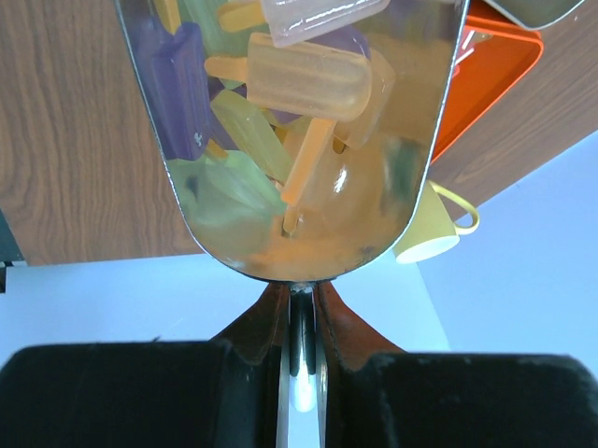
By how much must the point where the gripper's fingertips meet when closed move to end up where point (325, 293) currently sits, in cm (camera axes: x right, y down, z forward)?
(0.7, 0.1, -4.0)

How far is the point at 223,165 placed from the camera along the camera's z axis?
10.2cm

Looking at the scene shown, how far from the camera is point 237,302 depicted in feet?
1.97

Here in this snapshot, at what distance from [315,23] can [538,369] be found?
3.13 inches

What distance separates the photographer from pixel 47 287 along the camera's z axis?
48.6cm

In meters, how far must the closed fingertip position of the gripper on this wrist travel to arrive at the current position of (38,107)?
0.23

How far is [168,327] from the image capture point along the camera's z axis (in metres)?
0.53

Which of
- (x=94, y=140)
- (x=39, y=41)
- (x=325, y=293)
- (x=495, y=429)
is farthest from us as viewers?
(x=94, y=140)

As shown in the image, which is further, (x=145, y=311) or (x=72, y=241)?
(x=145, y=311)

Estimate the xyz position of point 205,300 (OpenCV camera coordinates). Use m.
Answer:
(-0.159, 0.110, 0.576)

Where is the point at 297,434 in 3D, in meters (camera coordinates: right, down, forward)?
(-0.013, 0.308, 0.549)

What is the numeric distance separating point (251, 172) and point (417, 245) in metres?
0.36

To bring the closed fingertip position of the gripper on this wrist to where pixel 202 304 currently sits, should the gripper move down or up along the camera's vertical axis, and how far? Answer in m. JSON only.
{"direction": "down", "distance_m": 0.099}

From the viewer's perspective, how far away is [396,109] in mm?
95

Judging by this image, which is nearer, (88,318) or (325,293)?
(325,293)

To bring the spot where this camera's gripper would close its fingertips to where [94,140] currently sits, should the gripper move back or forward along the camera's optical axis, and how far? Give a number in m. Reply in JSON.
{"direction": "forward", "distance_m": 0.137}

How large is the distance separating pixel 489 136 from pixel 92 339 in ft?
1.89

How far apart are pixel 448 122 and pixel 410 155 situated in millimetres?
251

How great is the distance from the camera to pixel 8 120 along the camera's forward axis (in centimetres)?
24.9

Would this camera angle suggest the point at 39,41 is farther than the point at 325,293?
Yes

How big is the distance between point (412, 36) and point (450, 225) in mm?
389

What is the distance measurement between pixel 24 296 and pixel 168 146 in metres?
0.51

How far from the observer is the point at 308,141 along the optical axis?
0.328ft

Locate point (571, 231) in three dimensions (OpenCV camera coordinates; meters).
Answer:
(0.408, 0.003, 0.559)

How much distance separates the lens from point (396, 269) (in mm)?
799

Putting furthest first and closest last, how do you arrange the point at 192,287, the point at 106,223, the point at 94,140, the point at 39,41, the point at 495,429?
the point at 192,287 > the point at 106,223 > the point at 94,140 > the point at 39,41 > the point at 495,429

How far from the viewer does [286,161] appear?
0.10 metres
